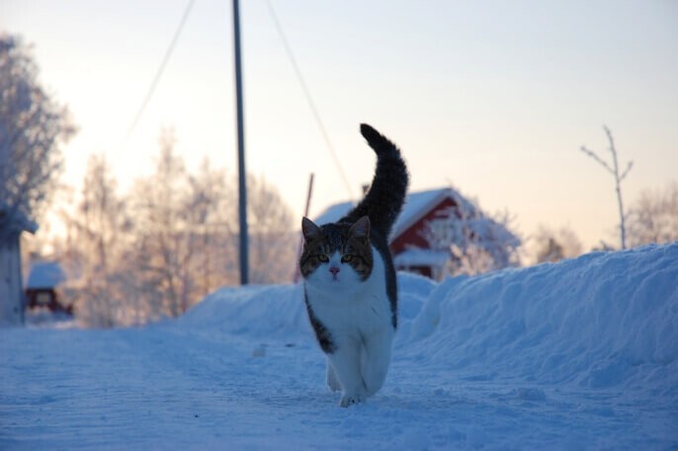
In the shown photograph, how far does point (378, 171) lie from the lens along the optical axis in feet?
20.6

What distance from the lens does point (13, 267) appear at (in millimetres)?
23422

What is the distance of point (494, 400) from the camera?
4.62 metres

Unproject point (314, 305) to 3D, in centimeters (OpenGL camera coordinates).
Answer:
(-16, -53, -475)

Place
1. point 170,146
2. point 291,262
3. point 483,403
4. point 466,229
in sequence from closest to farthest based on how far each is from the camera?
point 483,403 → point 466,229 → point 170,146 → point 291,262

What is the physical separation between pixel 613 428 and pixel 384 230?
9.32 feet

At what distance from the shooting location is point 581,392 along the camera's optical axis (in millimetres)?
4891

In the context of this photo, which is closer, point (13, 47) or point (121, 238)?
point (13, 47)

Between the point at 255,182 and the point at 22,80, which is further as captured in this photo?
the point at 255,182

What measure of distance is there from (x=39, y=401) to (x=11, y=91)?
72.4 ft

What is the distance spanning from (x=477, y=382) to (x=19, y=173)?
21808mm

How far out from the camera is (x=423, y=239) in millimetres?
30734

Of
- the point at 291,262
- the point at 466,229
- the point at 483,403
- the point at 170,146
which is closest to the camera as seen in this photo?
the point at 483,403

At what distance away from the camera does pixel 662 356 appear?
194 inches

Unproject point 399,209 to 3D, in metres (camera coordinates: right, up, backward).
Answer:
(0.54, 0.15, -6.30)

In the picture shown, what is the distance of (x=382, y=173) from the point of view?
6.23 m

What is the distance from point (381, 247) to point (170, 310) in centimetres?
2972

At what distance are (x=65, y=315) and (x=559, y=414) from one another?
175 ft

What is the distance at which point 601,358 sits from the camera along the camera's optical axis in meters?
5.42

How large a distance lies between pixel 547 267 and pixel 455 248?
13359mm

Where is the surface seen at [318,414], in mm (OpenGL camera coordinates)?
(-121, -1133, -4227)

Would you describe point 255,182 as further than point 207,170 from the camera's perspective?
Yes

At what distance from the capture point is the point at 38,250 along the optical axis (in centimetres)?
3444
